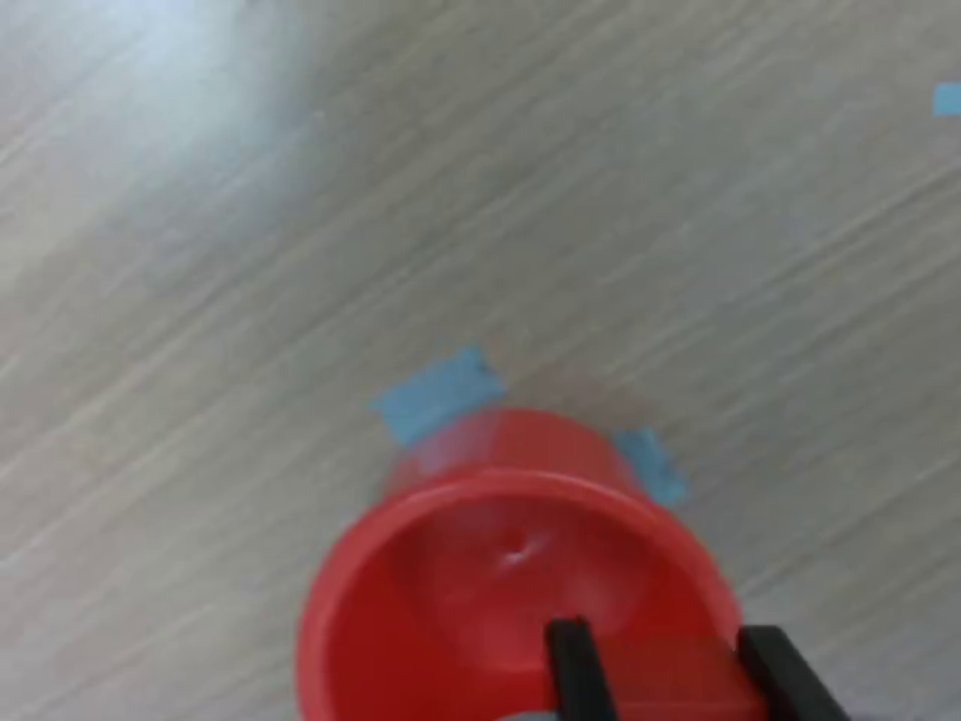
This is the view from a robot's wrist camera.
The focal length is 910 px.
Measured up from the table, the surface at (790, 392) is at 0.0 in.
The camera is 9.7 in above the table.
